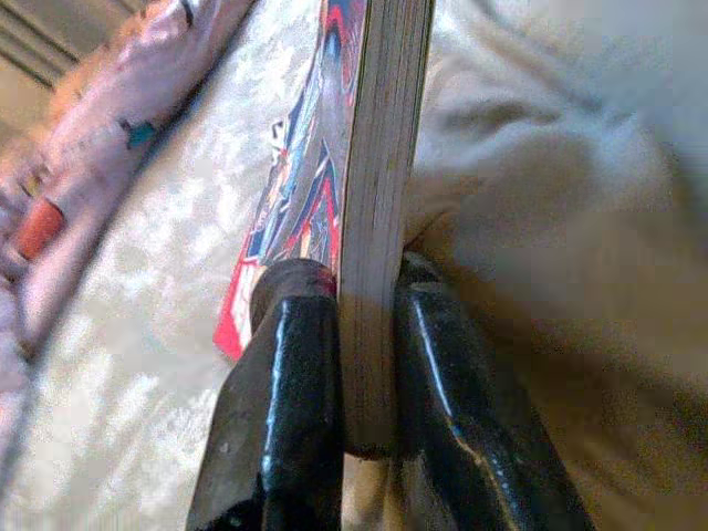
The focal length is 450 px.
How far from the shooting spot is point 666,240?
0.10 m

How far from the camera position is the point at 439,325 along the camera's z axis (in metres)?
0.07

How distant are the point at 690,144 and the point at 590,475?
85mm

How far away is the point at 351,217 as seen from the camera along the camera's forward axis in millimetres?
77

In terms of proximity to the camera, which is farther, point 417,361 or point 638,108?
point 638,108

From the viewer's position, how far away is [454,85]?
196 millimetres

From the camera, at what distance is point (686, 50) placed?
0.431ft

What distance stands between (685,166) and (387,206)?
0.275 ft

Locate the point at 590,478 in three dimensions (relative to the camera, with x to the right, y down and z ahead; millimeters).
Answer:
(51, 46, 93)

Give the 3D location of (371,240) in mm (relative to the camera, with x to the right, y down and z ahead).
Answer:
(3, -4, 77)

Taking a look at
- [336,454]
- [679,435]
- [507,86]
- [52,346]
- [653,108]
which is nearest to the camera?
[336,454]

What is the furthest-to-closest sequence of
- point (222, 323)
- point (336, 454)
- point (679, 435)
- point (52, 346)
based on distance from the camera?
point (52, 346) > point (222, 323) > point (679, 435) > point (336, 454)

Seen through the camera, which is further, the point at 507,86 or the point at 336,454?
the point at 507,86

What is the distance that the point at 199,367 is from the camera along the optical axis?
0.26 metres

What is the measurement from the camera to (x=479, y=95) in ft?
0.59

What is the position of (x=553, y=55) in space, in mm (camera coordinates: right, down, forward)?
(76, -78, 165)

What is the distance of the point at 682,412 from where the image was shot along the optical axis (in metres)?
0.09

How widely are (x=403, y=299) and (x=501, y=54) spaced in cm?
15.6

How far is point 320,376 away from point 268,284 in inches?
1.12

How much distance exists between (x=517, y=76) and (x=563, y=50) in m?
0.02

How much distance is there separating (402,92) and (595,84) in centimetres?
10.3

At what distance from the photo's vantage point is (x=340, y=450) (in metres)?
0.06

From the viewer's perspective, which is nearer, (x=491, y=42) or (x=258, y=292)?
(x=258, y=292)
